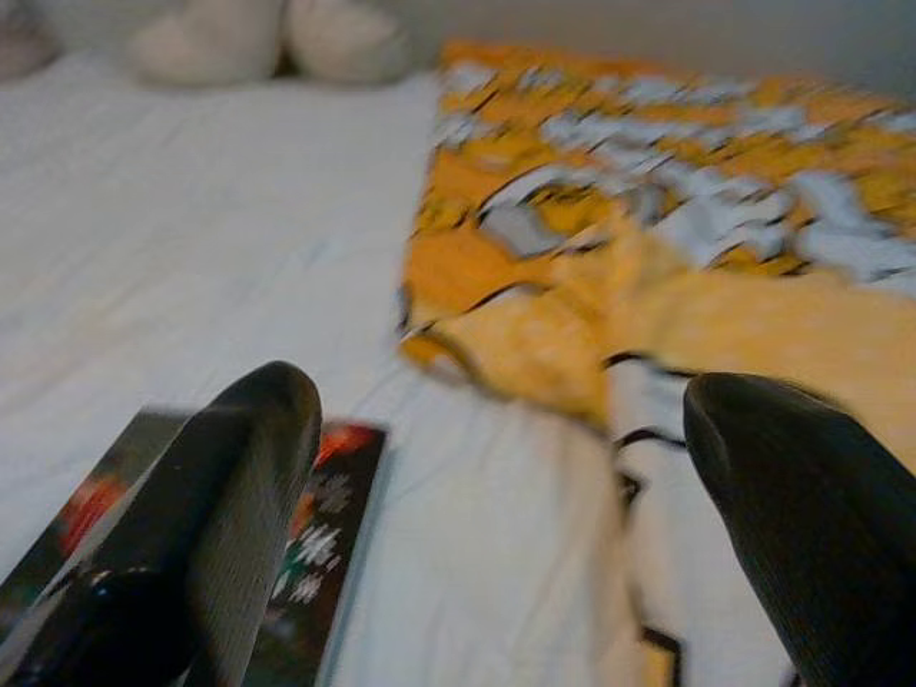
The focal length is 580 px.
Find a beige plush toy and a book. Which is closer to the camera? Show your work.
Beige plush toy: pixel (208, 42), depth ≈ 94.0 cm
Book: pixel (296, 644), depth ≈ 22.0 cm
Depths: 22.0 < 94.0
Closer: book
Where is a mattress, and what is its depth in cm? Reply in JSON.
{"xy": [198, 236], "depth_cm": 51.8}
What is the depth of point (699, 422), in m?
0.10
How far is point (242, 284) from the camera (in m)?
0.45
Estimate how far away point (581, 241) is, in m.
0.39
